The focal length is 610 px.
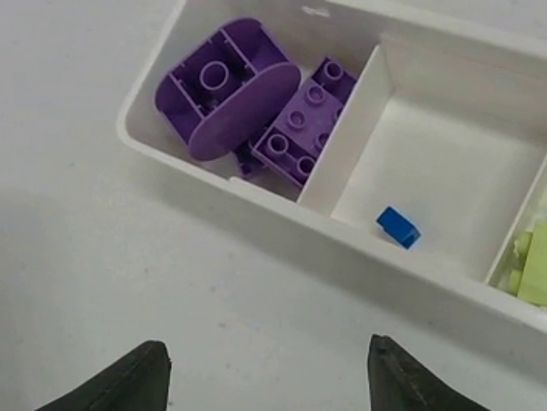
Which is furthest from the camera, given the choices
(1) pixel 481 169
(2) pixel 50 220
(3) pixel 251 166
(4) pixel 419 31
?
(2) pixel 50 220

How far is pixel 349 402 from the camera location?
273 millimetres

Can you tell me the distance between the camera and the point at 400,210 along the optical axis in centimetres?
28.8

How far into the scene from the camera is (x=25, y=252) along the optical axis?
37.6 cm

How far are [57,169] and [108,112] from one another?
1.88 inches

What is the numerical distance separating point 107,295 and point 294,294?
0.368ft

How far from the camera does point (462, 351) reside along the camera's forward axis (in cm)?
26.1

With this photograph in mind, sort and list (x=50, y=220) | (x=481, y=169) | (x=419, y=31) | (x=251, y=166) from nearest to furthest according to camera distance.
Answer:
(x=419, y=31), (x=481, y=169), (x=251, y=166), (x=50, y=220)

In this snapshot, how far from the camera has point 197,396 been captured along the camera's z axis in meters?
0.303

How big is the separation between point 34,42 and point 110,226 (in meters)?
0.157

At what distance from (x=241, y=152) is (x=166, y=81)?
0.051 metres

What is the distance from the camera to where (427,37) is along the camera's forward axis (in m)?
0.256

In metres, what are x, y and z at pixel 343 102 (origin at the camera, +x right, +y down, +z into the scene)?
(0.034, -0.049, 0.299)

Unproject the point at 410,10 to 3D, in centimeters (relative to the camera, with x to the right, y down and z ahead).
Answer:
(5.5, -7.8, 25.4)

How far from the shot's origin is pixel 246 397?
292mm

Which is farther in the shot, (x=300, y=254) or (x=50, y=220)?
(x=50, y=220)

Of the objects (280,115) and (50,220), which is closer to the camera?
(280,115)

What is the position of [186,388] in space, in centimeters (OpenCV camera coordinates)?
(-4.5, 9.4, 30.6)

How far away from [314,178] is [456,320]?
0.089 meters

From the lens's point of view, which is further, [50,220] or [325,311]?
[50,220]

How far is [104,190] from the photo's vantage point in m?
0.366

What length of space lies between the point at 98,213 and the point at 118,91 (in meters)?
0.078

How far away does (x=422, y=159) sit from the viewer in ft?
0.959
